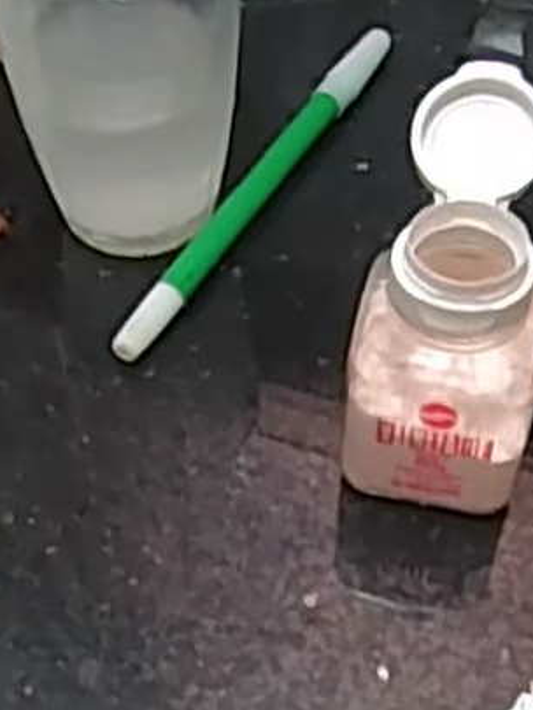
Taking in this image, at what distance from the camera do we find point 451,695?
0.867 ft

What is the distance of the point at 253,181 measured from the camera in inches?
14.04

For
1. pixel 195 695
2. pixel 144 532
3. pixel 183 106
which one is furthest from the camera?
pixel 183 106

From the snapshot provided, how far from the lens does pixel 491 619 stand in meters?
0.28

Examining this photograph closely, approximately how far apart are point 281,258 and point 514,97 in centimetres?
9.4

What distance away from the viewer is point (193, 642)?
0.27 meters

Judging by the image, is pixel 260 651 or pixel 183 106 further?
pixel 183 106

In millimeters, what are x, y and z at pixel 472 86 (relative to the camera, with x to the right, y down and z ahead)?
(44, -57, 278)

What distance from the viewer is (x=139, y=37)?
0.31 meters

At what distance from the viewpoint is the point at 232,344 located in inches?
13.04

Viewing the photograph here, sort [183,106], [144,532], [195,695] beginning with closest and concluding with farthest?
[195,695]
[144,532]
[183,106]

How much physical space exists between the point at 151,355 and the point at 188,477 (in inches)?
1.55

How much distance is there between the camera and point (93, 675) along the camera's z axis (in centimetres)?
26.9

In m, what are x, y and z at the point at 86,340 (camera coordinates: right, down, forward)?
(-0.048, -0.004, 0.332)

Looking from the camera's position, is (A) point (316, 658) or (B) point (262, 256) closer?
(A) point (316, 658)

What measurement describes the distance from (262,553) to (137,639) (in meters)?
0.04

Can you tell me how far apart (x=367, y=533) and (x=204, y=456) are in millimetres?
45

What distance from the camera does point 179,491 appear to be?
0.987ft

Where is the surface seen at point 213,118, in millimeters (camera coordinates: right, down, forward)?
(-14, -61, 332)

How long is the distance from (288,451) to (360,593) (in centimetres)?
4.3

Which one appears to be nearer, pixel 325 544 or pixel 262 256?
pixel 325 544

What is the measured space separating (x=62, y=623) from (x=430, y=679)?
84mm

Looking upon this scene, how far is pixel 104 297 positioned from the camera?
1.121 ft
